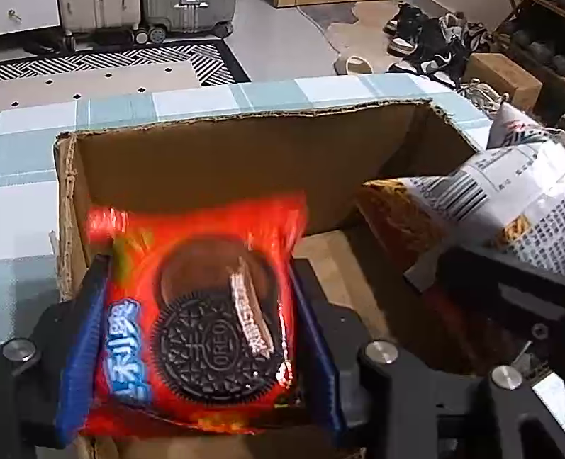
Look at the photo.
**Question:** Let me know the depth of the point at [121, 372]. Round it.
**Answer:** It's about 9 centimetres away.

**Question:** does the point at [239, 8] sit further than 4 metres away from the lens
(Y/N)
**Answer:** N

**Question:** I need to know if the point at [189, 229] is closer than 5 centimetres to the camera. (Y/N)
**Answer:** N

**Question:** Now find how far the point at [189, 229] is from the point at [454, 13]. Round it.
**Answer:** Somewhere around 258 centimetres.

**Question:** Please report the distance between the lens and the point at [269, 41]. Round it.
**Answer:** Roughly 177 centimetres.

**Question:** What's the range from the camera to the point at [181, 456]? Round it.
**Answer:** The point at [181, 456] sits about 21 centimetres away.

